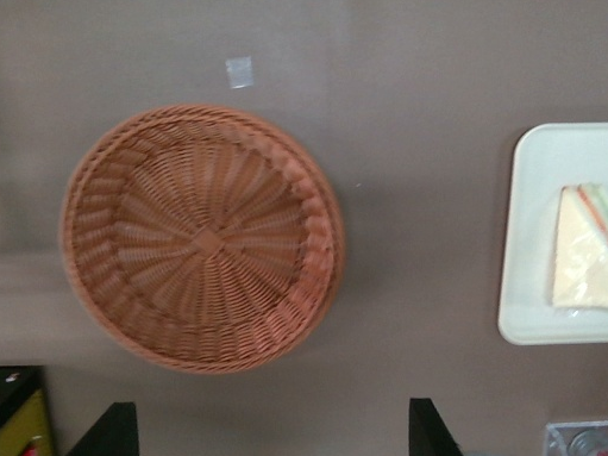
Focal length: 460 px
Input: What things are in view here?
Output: Wicker basket, white tray, wrapped sandwich-like item, black and yellow object, clear item, small piece of tape
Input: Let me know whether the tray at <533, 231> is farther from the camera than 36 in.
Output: No
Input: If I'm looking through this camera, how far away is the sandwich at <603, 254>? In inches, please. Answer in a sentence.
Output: The range from the camera to the sandwich at <603, 254> is 21.4 in.
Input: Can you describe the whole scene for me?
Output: The camera looks down on a grey-brown surface with an empty round wicker basket on the left. A white tray on the right, partly out of view, holds what looks like a wrapped sandwich. Two dark gripper fingers show at the bottom edge, with a black and yellow object in the lower left corner and a clear item in the lower right.
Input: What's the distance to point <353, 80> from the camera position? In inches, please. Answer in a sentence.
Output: The image puts point <353, 80> at a depth of 19.6 in.
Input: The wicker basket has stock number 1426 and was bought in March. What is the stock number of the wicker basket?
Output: 1426
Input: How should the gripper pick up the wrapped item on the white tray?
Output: Gently, without squashing it
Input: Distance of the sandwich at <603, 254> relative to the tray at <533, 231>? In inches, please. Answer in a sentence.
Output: Going straight from the tray at <533, 231> to the sandwich at <603, 254> covers 3.6 in.
